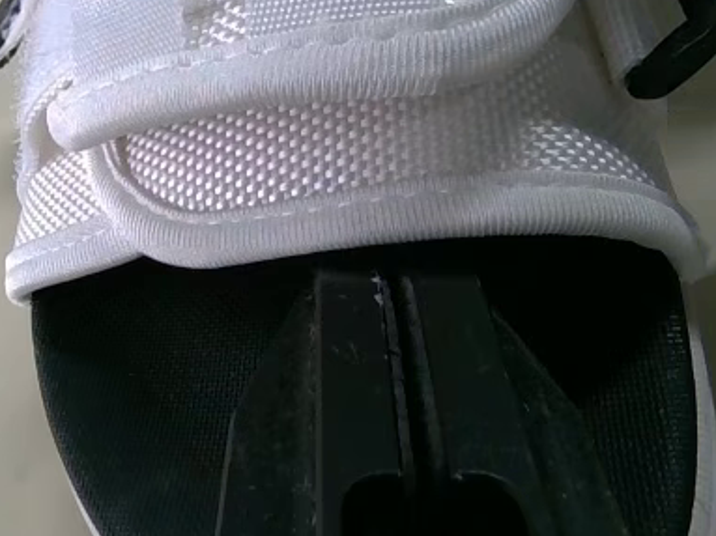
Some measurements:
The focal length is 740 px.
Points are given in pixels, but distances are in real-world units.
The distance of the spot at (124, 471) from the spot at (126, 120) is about 4.7 centimetres.
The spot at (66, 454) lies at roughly 10.3 centimetres from the camera.
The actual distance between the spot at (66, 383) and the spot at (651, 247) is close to 8.3 centimetres.
